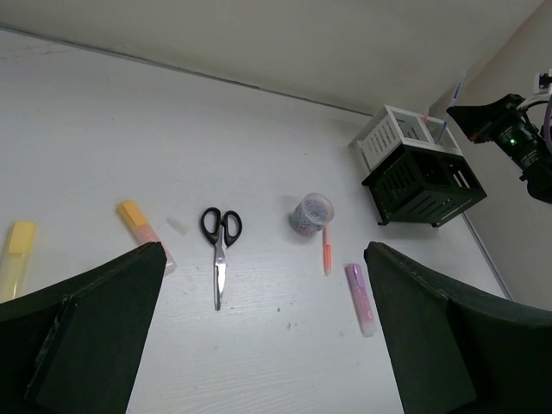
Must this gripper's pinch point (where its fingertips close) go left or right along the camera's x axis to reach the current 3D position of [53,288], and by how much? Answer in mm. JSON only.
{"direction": "left", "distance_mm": 57}

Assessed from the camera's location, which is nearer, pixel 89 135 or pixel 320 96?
pixel 89 135

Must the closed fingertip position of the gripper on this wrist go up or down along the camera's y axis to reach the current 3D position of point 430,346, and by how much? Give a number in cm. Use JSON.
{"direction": "down", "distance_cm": 2.0}

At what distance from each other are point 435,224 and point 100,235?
2.183 feet

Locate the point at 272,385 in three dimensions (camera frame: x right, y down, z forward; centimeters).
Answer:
(-0.8, 22.1, 42.8)

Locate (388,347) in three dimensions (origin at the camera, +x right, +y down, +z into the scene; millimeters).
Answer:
(41, 50, 125)

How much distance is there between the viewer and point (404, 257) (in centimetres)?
11.9

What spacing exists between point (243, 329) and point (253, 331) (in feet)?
0.044

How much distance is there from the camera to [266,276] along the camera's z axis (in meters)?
0.508

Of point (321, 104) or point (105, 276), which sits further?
point (321, 104)

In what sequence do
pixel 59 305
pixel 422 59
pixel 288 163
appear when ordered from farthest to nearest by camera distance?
pixel 422 59, pixel 288 163, pixel 59 305

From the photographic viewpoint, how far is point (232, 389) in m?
0.406

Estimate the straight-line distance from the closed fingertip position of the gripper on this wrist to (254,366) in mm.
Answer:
336

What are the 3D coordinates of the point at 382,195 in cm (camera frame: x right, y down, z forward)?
(21.4, -3.4, 69.2)

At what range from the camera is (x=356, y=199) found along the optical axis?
0.696m

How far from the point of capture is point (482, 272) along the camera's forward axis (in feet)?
2.469

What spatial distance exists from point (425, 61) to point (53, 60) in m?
0.785

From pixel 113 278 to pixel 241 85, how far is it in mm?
693

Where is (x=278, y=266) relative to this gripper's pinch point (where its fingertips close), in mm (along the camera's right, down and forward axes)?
(5, 68, 378)

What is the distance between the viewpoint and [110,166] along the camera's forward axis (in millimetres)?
493

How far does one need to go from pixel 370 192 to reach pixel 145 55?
0.535 meters

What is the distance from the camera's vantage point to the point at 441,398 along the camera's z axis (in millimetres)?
85

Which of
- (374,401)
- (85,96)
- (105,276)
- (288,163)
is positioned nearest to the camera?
(105,276)

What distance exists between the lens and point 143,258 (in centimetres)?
12.7

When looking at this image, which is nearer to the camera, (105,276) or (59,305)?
(59,305)

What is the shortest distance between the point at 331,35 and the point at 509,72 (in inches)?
19.15

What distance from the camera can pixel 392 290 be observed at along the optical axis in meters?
0.120
